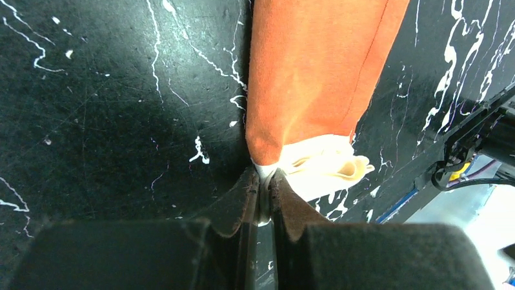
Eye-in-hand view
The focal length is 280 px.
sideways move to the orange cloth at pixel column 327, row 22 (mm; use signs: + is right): +29
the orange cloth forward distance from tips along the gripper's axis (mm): 39
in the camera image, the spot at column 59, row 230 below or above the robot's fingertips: below
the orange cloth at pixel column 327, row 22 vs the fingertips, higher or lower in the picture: higher
